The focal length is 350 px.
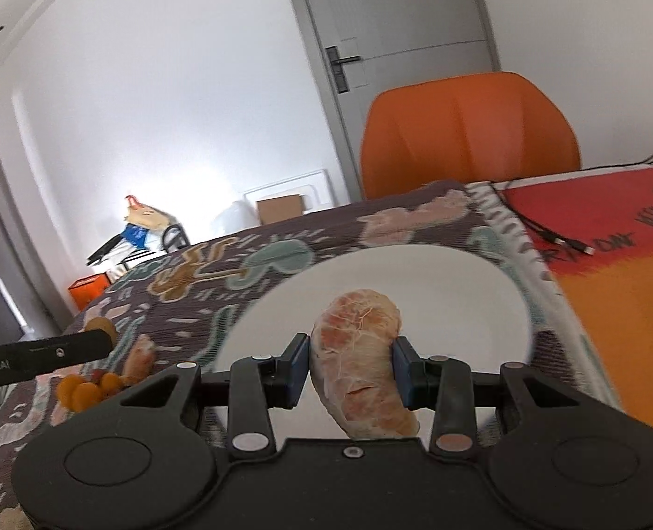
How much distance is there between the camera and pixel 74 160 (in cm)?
183.1

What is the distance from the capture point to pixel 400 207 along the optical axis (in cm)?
45.4

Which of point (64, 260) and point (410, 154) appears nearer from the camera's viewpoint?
point (410, 154)

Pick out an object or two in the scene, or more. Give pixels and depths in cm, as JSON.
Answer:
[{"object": "white plate", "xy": [460, 296], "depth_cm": 23.2}, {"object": "orange mat", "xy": [633, 278], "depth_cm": 21.0}, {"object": "peeled pink pomelo segment", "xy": [360, 361], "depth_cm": 11.2}]

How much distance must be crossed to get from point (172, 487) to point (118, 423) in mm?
24

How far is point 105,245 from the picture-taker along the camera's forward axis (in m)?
1.90

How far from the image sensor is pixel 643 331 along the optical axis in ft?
0.55

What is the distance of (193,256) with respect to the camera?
0.54 meters

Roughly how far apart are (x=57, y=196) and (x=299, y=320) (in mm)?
2684

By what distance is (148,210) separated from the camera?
1858 mm

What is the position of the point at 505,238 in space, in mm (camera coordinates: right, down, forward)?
(170, -25, 299)

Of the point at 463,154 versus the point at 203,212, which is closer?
the point at 463,154

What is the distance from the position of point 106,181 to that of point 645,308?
8.069ft

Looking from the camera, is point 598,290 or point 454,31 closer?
point 598,290

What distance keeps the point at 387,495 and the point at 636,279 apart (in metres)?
0.30

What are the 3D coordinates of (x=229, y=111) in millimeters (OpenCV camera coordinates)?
(-505, -776, 1609)

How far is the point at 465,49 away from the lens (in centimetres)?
130.3

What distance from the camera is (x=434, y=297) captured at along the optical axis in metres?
0.25
